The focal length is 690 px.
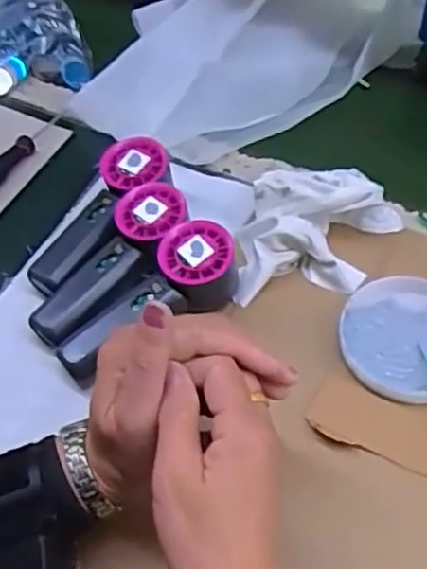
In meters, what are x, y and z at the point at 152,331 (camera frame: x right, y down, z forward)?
(-0.031, 0.024, 0.345)

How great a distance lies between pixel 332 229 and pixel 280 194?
0.06 metres

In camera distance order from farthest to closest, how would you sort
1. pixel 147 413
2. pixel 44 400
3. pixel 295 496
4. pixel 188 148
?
pixel 188 148 → pixel 44 400 → pixel 295 496 → pixel 147 413

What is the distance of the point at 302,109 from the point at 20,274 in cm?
32.5

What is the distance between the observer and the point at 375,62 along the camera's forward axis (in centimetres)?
74.3

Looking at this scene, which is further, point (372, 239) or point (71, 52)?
point (71, 52)

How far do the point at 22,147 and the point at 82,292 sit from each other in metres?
0.21

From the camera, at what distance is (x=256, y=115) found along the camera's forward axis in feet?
2.24

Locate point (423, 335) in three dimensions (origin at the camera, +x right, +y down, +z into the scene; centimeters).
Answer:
(15.6, 3.9, 52.5)

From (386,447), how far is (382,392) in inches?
1.59

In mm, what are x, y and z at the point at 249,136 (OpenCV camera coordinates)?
(34, -141, 673)

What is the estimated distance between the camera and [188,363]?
371 mm

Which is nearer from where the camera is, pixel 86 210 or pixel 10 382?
pixel 10 382

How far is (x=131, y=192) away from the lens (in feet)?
1.86

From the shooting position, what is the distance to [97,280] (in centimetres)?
54.0

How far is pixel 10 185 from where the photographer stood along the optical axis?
25.55 inches

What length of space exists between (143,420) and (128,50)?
46.8 cm

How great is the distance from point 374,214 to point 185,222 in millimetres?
164

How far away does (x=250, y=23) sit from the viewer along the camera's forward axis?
0.73m

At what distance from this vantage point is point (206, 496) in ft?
1.05

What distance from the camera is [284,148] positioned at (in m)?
0.66

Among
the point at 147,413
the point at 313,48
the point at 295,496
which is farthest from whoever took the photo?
the point at 313,48

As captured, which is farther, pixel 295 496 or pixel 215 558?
pixel 295 496
